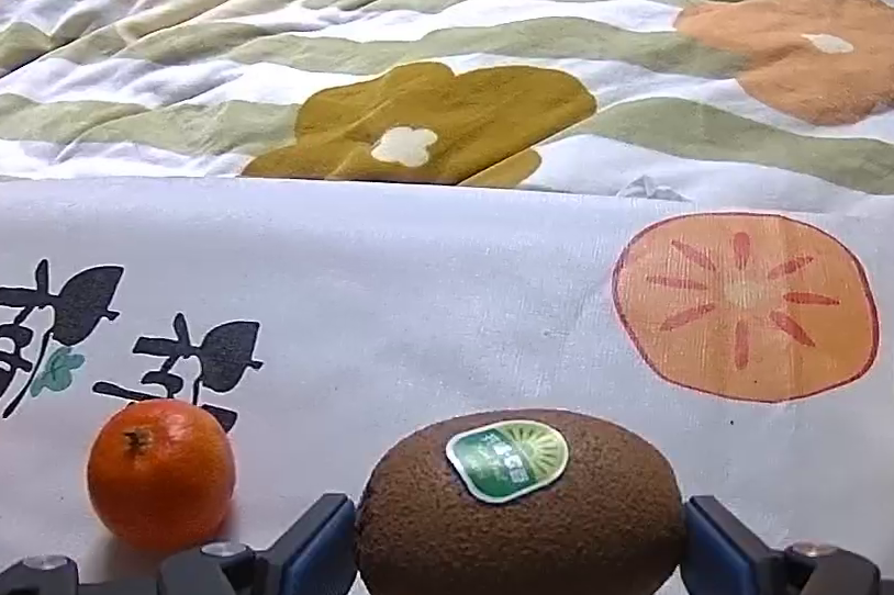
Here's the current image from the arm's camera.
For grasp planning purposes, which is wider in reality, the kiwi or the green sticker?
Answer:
the kiwi
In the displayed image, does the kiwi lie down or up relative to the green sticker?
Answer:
down
